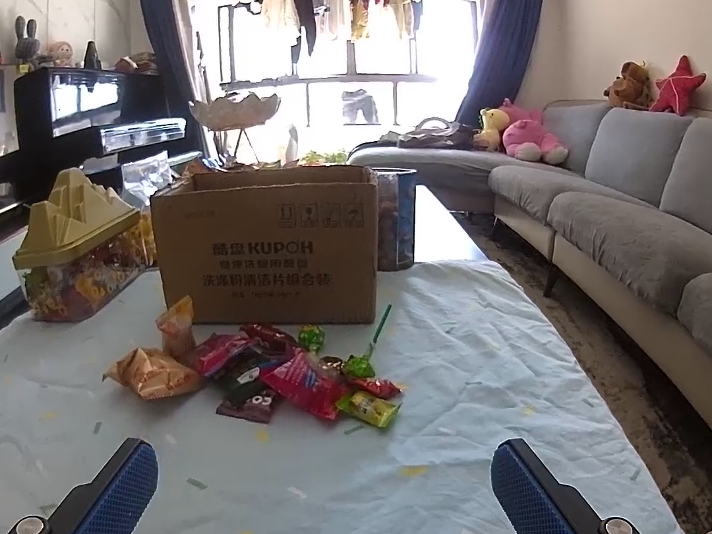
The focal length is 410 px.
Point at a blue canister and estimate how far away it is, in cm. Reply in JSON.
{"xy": [397, 185], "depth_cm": 50.7}
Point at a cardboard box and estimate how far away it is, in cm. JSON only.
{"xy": [258, 244], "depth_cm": 38.8}
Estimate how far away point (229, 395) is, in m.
0.32
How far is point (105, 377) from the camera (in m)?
0.32
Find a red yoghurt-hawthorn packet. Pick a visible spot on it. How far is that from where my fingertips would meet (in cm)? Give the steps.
Where the fingertips would meet: at (327, 431), depth ≈ 12.9 cm
Red yoghurt-hawthorn packet: at (313, 390), depth ≈ 29.7 cm
Forward = object depth − fingertip depth = 29.7 − 12.9 = 16.8 cm
Right of the fingertips ≈ -0.9 cm
Down from the fingertips ≈ 1.6 cm
Distance = √(forward² + right² + down²) = √(16.8² + (-0.9)² + 1.6²) = 16.9 cm
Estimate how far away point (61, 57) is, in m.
1.53
